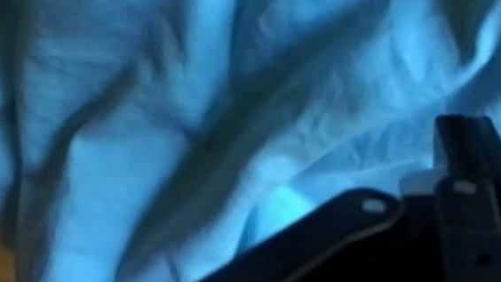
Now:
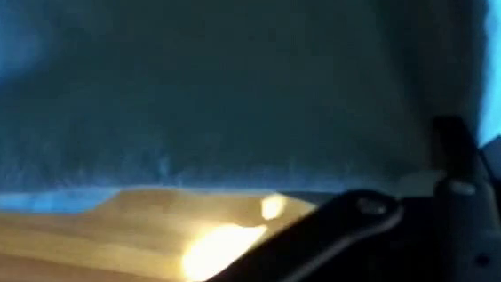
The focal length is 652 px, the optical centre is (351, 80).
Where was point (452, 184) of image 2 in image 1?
on the gripper
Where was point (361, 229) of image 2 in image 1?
on the gripper
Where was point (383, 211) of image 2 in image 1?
on the gripper
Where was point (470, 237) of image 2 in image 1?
on the gripper
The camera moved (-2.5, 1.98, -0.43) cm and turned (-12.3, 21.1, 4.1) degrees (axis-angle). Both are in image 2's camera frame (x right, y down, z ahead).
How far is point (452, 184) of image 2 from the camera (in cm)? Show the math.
Match in image 1: it moves with the camera, so can't triangulate
Depth ≈ 12.9 cm
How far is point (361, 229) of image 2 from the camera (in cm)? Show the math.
Match in image 1: it moves with the camera, so can't triangulate
Depth ≈ 11.3 cm
